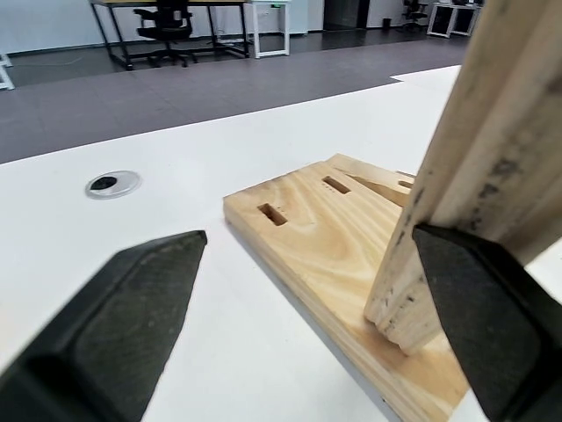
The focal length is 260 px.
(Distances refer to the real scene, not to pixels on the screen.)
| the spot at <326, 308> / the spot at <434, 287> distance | 0.101 m |
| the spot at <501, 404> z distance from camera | 0.056 m |
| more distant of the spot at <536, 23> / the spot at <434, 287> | The spot at <434, 287> |
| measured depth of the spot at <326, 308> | 0.173 m |
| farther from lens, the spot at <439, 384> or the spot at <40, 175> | The spot at <40, 175> |
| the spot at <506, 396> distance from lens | 0.055 m |
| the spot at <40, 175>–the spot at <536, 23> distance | 0.443 m |
